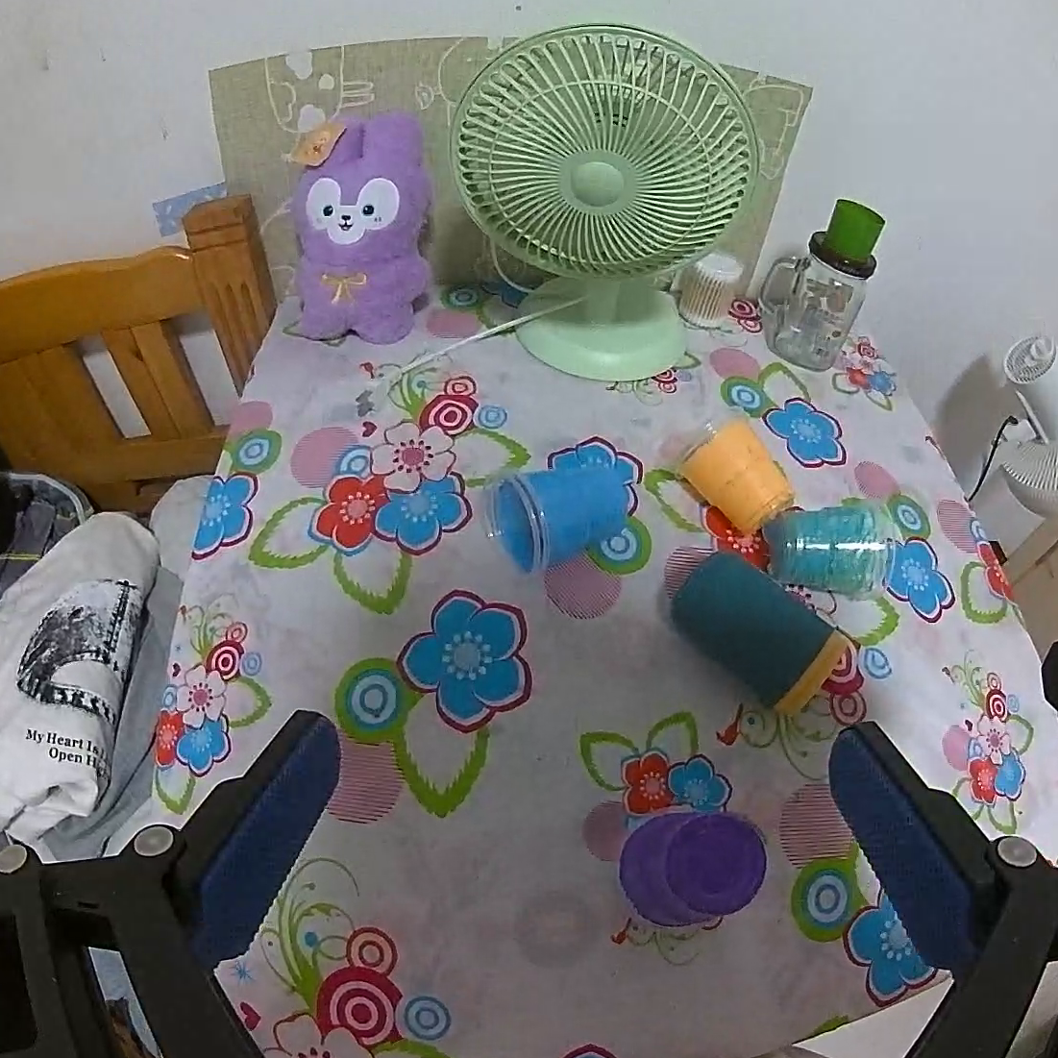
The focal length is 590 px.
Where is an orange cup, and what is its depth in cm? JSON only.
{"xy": [736, 474], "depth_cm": 41.8}
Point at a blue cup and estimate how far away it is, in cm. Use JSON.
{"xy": [561, 517], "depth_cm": 36.8}
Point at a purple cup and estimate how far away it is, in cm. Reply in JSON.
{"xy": [693, 868], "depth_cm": 24.1}
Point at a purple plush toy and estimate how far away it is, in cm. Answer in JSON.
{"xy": [359, 229], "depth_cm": 44.7}
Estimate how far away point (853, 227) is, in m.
0.46
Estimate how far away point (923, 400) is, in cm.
85.2
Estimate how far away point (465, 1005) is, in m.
0.25
